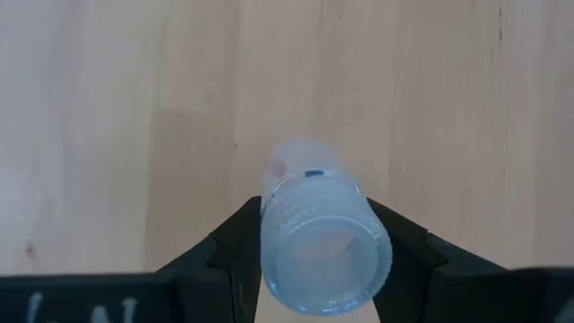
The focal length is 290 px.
> Would you say point (126, 32) or the small whitish medicine bottle at (324, 247) is farther from the camera?
a. point (126, 32)
b. the small whitish medicine bottle at (324, 247)
a.
> Is point (360, 246) less than 3 centimeters away from where the picture was taken?
a. Yes
b. No
b.
> Depth to point (220, 113), please.
a. 52.7 centimeters
b. 30.5 centimeters
c. 10.2 centimeters
d. 17.6 centimeters
d.
> How much farther than point (375, 258) is point (316, 18) from the camera?
a. 5.3 centimeters
b. 20.5 centimeters
c. 10.4 centimeters
c.
> Which is closer: point (558, 232), point (380, 272)?
a. point (380, 272)
b. point (558, 232)
a.
> In three-dimensional space, how far apart are the small whitish medicine bottle at (324, 247) and point (316, 18)?
a. 30.8 centimeters
b. 7.5 centimeters
c. 15.2 centimeters
d. 3.7 centimeters
c.
